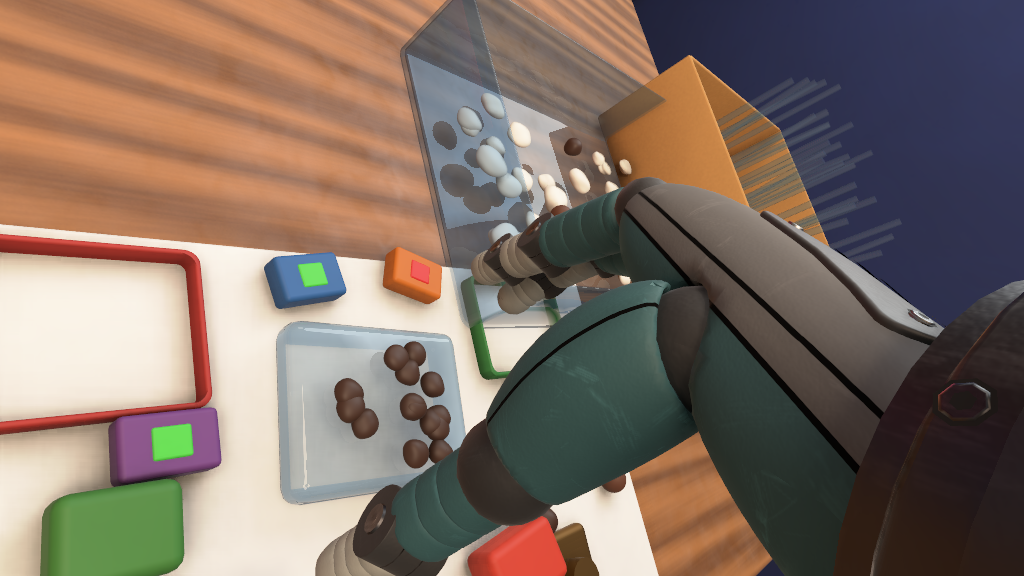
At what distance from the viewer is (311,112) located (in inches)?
21.23

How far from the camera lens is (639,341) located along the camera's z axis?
76mm

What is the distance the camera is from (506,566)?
0.450m

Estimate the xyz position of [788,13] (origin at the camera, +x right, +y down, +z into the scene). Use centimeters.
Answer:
(103.1, -102.3, 207.1)

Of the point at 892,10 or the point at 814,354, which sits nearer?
the point at 814,354

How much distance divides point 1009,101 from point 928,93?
0.205 meters

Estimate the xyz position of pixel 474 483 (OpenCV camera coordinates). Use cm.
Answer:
(-0.6, 3.2, 9.1)

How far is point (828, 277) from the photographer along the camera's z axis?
2.74 inches

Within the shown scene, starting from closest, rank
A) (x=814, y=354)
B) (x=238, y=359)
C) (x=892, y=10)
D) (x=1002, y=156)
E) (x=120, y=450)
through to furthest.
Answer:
(x=814, y=354)
(x=120, y=450)
(x=238, y=359)
(x=1002, y=156)
(x=892, y=10)

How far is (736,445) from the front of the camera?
63 millimetres

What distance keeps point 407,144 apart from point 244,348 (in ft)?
1.016

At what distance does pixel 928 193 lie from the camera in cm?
176.5

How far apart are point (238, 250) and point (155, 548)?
0.213 m

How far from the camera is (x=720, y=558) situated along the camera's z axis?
30.92 inches

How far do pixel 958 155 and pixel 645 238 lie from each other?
2.153 meters

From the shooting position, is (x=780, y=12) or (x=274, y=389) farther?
(x=780, y=12)

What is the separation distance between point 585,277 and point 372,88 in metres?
0.522

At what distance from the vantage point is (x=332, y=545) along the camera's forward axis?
11.4cm

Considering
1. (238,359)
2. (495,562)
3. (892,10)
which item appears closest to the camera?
(238,359)

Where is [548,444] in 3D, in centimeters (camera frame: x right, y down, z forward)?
(0.5, 2.3, 8.2)

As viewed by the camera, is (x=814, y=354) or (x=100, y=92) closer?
(x=814, y=354)

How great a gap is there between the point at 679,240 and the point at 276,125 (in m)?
0.500

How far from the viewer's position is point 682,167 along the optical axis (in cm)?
90.8
